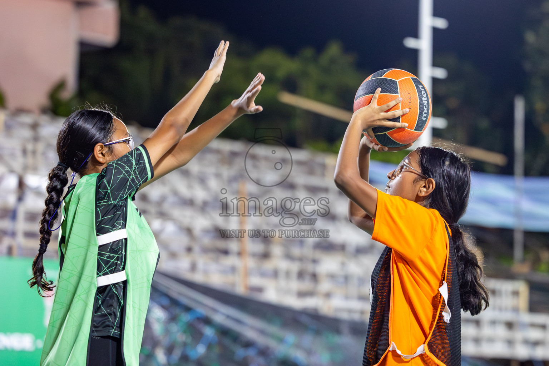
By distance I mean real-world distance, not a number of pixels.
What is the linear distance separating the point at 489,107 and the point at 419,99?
3273 centimetres

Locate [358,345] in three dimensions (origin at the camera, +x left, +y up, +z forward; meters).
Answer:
(-0.72, -1.40, 8.95)

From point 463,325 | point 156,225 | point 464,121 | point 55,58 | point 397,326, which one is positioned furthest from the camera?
point 464,121

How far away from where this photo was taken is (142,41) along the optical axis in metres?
33.5

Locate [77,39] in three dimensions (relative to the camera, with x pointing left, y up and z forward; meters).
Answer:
(3.49, 2.54, 18.44)

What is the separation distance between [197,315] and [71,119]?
4.82 meters

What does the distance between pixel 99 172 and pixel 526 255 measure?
26.3 m

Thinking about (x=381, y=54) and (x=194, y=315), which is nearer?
(x=194, y=315)

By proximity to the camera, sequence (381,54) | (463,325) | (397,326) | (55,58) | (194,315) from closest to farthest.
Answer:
(397,326) → (194,315) → (463,325) → (55,58) → (381,54)

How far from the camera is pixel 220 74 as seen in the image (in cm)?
383

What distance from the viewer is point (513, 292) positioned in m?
16.2

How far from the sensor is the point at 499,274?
2292 centimetres

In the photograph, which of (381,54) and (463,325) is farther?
(381,54)

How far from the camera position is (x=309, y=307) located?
1283 centimetres

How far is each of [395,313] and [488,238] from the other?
88.5ft

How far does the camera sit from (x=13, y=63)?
16.8m

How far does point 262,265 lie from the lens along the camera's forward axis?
13.1 metres

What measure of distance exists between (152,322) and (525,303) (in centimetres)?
933

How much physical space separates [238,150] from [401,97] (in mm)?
14259

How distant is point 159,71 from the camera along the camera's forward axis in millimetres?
33469

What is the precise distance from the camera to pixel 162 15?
119ft

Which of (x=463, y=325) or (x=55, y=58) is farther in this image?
(x=55, y=58)

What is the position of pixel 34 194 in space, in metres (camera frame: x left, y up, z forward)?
(2.16, -0.10, 9.38)
